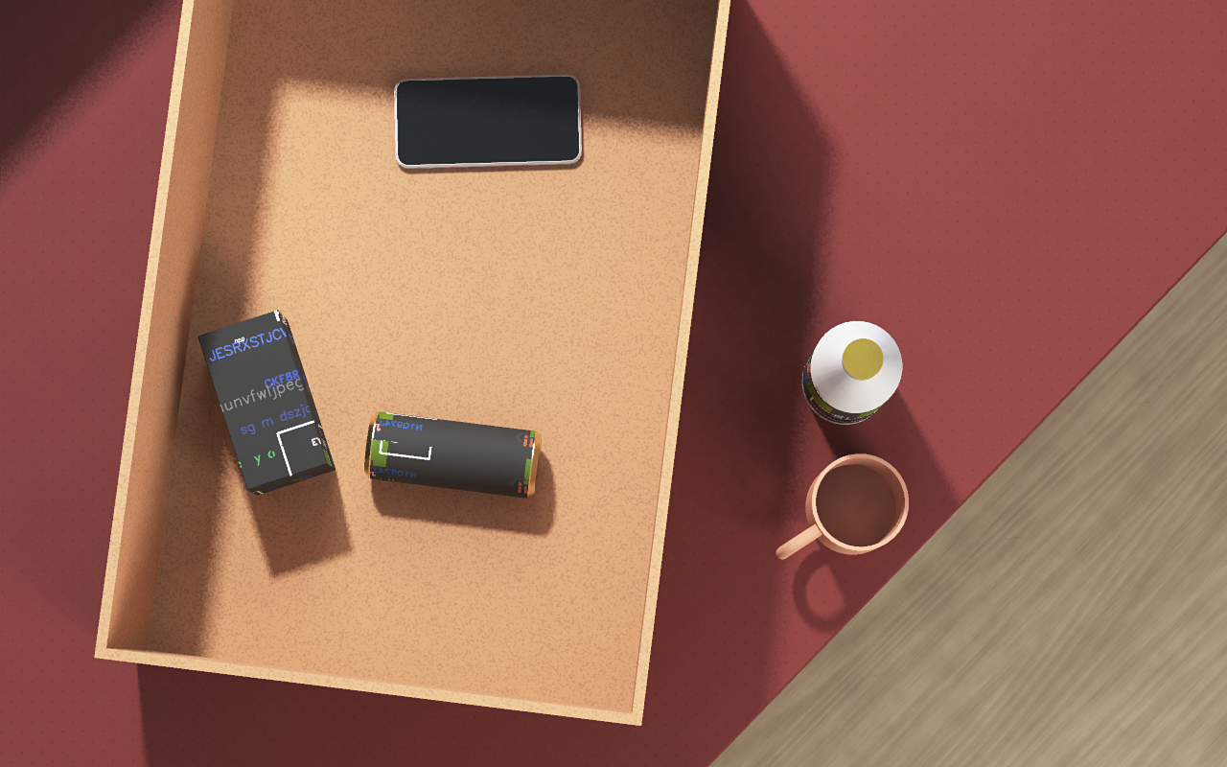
Q1. How far from the camera would you say the phone located at (487, 121) is? A rough figure will do. Answer in a sentence.
A1. I'd estimate 2.8 meters.

Q2. Between the mug located at (853, 506) and the surface at (935, 134), what's the distance? A rough figure will do. Tell me briefly.
A2. Straight line: 0.3 meters.

Q3. Next, the distance between the bottle located at (851, 372) and the phone located at (487, 121). A rough figure will do. Tell me briefly.
A3. Looks like 0.4 meters.

Q4. Is the separation between the box located at (266, 403) and the camera under 1 meter? Write 1 for yes and 0 for no.
A4. 0

Q5. How far is the box located at (266, 403) to the surface at (753, 565)? A rough figure will do. Tell me briefly.
A5. Just about 0.4 meters.

